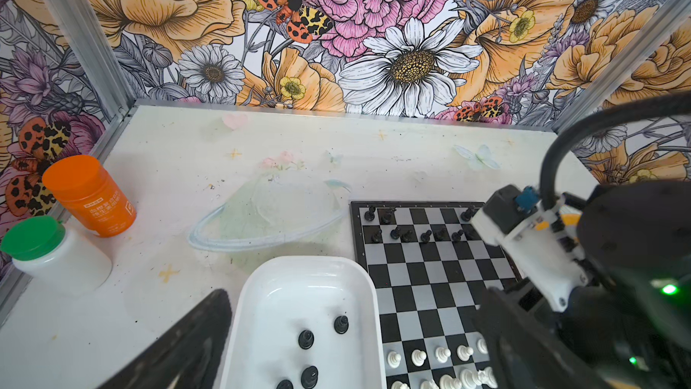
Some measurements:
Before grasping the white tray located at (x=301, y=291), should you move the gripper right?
No
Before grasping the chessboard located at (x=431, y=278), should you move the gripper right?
Yes
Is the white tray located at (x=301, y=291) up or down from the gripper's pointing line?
down
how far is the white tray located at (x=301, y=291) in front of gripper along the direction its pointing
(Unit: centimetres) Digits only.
18.8
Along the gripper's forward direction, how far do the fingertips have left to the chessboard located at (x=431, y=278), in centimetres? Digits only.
22.0
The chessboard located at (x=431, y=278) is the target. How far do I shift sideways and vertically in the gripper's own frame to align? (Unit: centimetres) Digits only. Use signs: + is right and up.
[12.0, -25.3]
